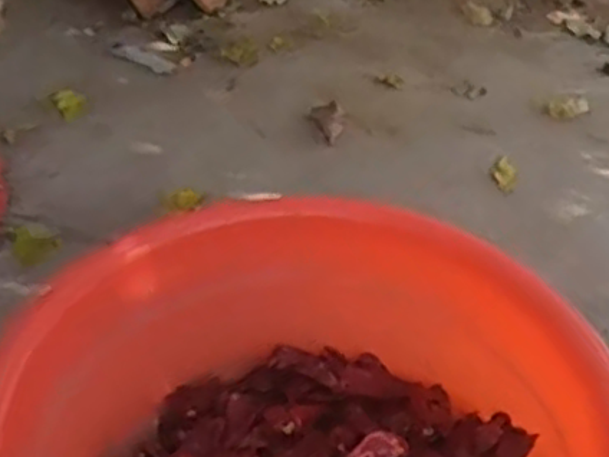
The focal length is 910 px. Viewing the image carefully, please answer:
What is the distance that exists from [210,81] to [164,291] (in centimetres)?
58.4

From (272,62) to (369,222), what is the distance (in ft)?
2.063

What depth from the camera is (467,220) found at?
4.196ft

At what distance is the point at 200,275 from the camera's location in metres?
0.983

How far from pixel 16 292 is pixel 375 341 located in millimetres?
468

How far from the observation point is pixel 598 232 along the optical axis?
4.113 ft

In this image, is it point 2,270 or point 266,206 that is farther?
point 2,270

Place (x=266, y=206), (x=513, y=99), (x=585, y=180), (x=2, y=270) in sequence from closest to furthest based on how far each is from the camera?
(x=266, y=206) → (x=2, y=270) → (x=585, y=180) → (x=513, y=99)

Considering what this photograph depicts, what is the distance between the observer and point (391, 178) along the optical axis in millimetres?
1355

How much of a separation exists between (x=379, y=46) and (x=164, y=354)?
75.0 cm

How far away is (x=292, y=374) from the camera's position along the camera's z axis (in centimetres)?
102.7

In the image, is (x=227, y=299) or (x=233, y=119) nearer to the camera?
(x=227, y=299)

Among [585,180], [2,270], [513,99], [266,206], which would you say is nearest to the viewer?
[266,206]

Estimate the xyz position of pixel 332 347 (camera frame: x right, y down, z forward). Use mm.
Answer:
(33, 137, 1057)

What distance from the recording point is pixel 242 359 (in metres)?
1.050

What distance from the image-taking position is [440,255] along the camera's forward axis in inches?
38.43

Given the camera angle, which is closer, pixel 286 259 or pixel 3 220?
pixel 286 259

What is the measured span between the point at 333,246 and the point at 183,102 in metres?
0.554

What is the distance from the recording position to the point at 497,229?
1.269 m

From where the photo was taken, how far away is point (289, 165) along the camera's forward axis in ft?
4.436

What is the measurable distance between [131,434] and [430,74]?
805mm

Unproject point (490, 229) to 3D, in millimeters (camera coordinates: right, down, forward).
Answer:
(263, 1, 1266)

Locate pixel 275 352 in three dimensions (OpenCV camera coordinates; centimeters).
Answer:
(-3.2, 14.1, 104.1)
